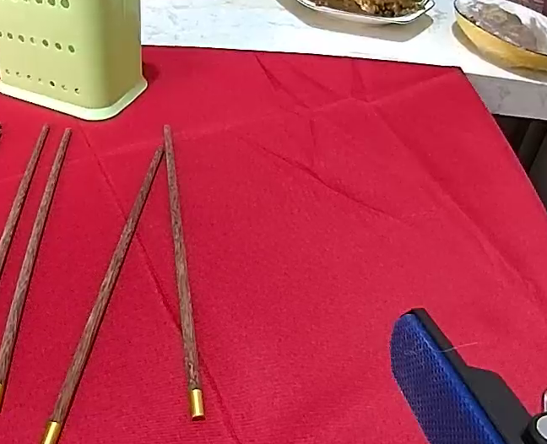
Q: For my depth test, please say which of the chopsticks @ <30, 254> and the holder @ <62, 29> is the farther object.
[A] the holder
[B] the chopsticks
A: A
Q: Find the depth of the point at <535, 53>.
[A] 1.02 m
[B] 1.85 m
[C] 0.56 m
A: C
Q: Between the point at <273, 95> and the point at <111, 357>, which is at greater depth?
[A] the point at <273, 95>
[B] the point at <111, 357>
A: A
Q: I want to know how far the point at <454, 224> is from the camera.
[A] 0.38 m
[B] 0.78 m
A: A
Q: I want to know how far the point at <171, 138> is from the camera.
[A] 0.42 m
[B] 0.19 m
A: A
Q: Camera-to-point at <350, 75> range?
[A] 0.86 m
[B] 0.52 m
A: B
